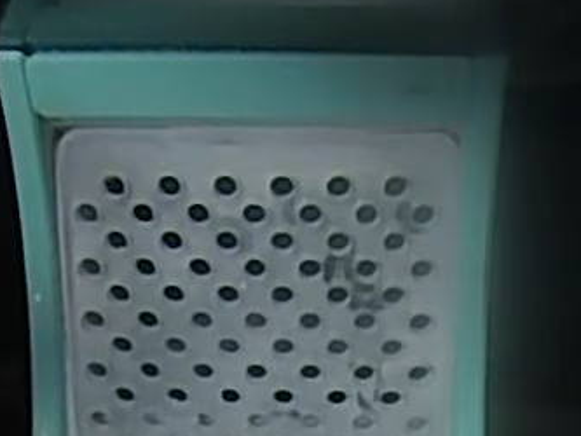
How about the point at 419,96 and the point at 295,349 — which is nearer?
the point at 419,96

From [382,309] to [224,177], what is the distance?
0.034m

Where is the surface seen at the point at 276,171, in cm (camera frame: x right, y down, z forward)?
(-0.2, -0.7, 18.6)

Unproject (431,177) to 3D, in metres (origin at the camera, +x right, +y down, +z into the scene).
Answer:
(0.022, -0.006, 0.185)

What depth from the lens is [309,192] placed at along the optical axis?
0.186 meters

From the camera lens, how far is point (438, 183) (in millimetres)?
186

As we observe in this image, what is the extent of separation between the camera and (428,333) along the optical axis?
0.191 m

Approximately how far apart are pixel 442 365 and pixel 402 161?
35 mm

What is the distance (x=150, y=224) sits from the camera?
0.188 meters

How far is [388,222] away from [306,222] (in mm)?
13

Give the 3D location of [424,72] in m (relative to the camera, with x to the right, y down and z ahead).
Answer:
(0.019, -0.021, 0.171)

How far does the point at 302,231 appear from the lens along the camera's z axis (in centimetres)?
18.7

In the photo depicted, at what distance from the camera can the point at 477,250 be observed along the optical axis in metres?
0.184

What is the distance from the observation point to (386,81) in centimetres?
17.3

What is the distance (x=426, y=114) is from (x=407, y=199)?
0.057ft

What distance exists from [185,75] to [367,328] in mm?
51

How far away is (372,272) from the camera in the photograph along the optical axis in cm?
18.9

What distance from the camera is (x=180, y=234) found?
0.618 feet

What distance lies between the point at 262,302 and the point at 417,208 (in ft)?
0.096
